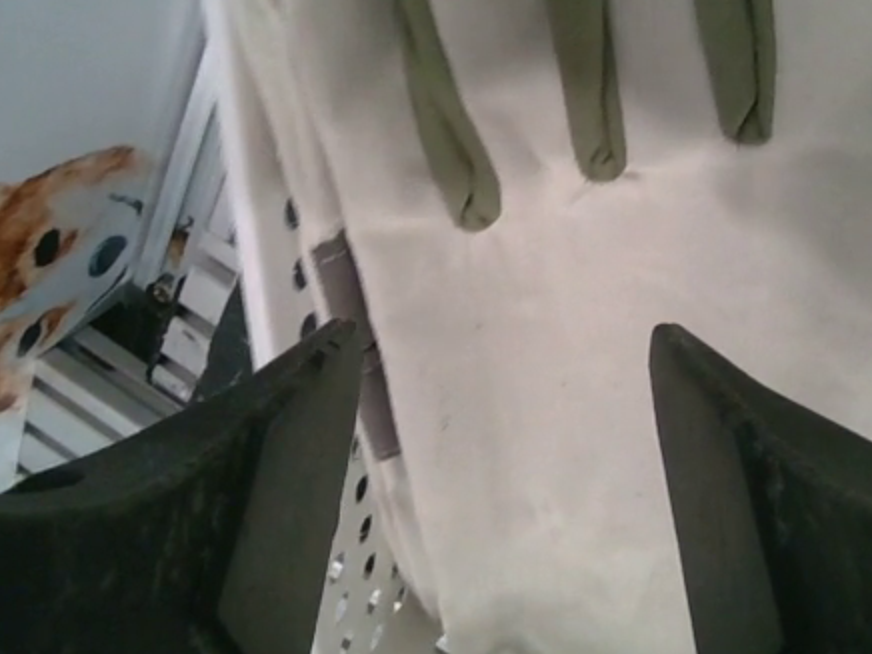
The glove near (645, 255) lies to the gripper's right.
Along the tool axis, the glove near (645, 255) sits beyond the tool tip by 1.4 inches.
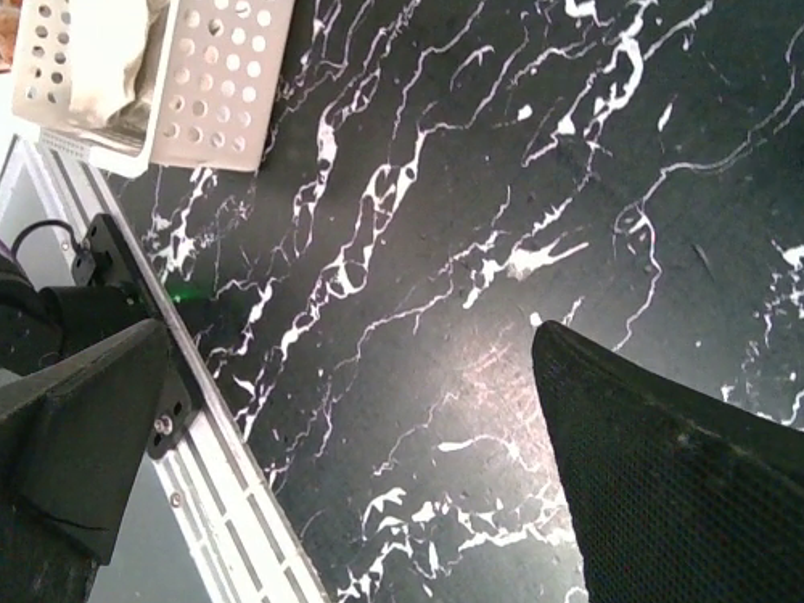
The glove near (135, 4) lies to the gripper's left.
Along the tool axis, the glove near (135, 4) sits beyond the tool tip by 11.2 inches.
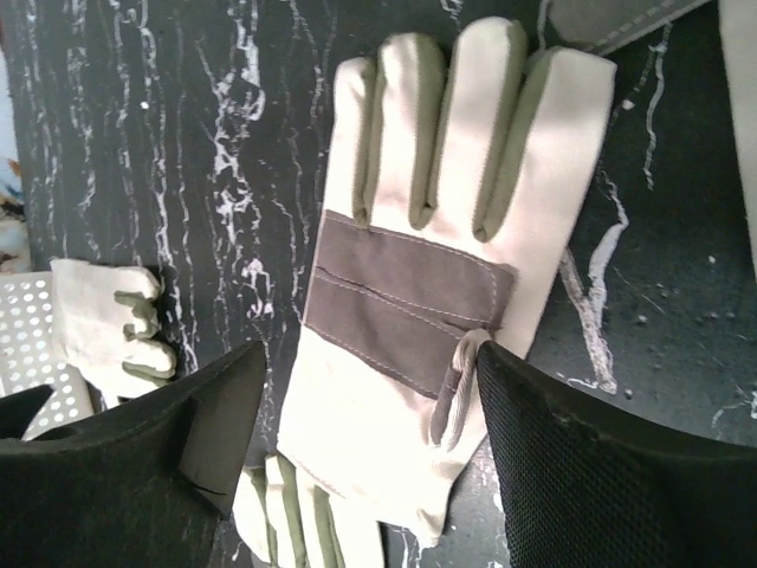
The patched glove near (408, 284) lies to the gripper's right.
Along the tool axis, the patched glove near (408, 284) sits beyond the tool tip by 2.9 inches.
